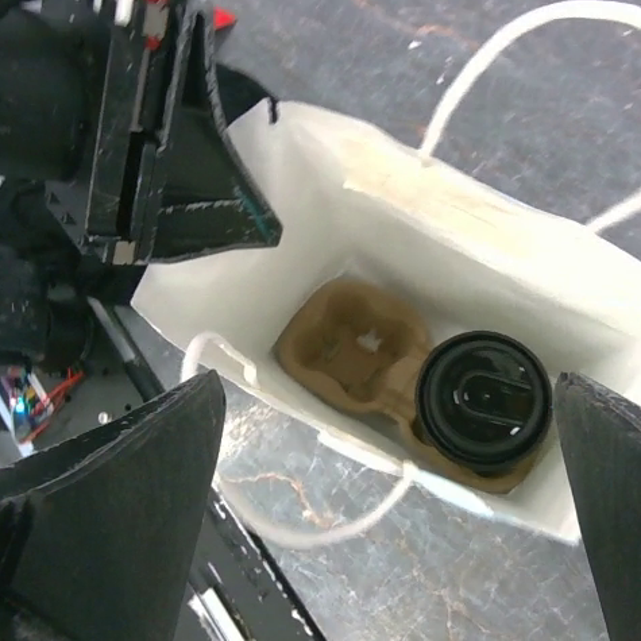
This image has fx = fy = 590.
> If the image were rotated 180 degrees, which side would the looped white handle at (617, 215) be on, left or right?
left
> In the camera's image, would moving the looped white handle at (617, 215) straight to the right head it toward the brown cup carrier at (355, 344)?
no
